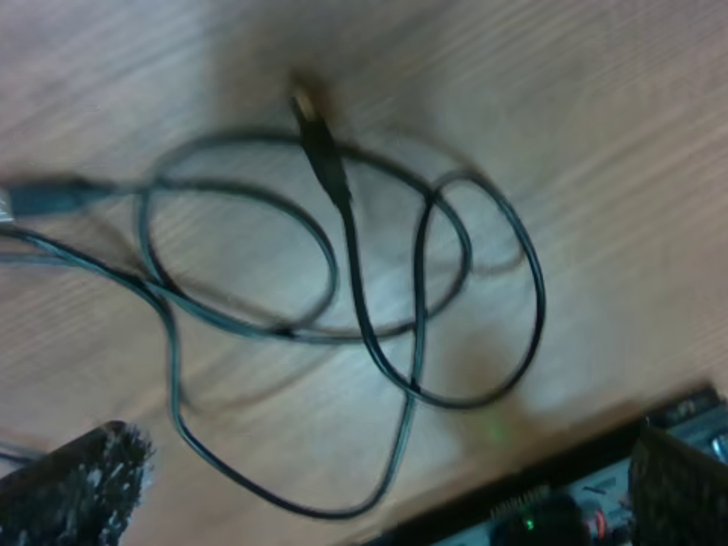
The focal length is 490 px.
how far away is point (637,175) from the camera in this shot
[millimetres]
231 mm or so.
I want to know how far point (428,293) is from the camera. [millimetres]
About 255 mm.
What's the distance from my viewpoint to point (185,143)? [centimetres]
Approximately 20.4 cm.
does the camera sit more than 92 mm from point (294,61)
yes
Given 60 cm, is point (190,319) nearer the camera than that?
yes
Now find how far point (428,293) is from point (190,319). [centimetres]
I get 12.0 cm.
